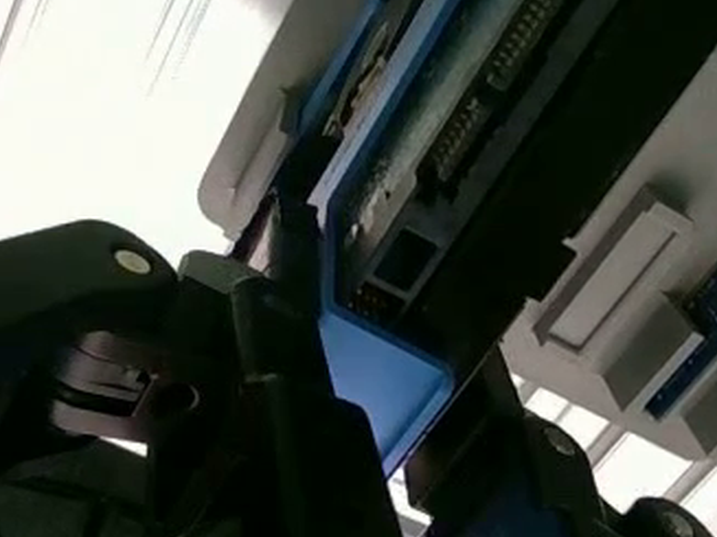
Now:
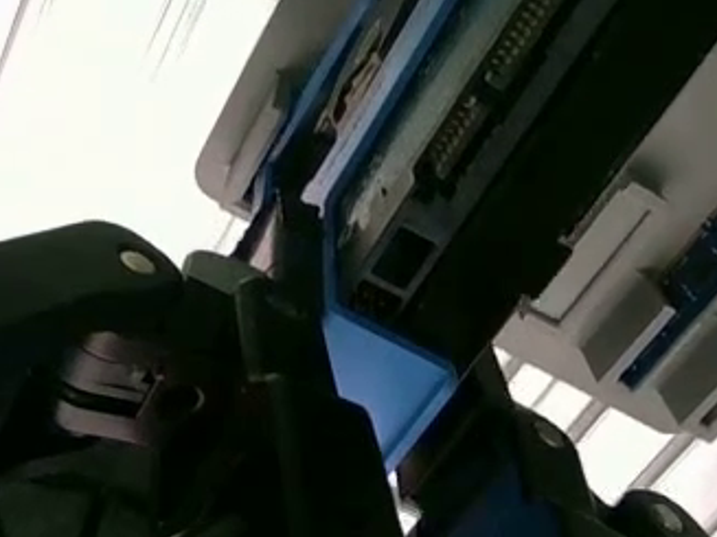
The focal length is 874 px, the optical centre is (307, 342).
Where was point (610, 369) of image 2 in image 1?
[635, 398]
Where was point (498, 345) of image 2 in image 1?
[514, 367]
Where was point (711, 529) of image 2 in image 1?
out of view
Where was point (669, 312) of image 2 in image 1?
[697, 339]
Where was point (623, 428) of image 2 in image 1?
[645, 453]
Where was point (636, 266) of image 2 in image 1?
[661, 289]
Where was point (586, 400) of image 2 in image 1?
[605, 423]
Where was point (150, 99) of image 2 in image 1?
[147, 116]
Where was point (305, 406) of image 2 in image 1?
on the gripper
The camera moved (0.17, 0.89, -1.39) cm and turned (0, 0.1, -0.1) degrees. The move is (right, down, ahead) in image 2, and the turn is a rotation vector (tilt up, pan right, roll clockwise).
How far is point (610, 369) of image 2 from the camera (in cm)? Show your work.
Match in image 1: (635, 398)
Lens distortion: small
Corrected for the turn = (635, 398) rotated by (0, -0.1, 0.1) degrees = (633, 399)
Parallax in y = 399 - 369 = 30 px
Pixels from centre = 399 - 342 = 57 px
Depth = (focal length × move down - pixels from centre × move ahead) / parallax = (874 × 0.89 - 57 × (-1.39)) / 30 = (777.86 - (-79.23)) / 30 = 857.09 / 30 = 28.6 cm
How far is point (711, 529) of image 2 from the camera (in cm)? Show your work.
Match in image 1: out of view, so can't triangulate
Depth ≈ 36.5 cm
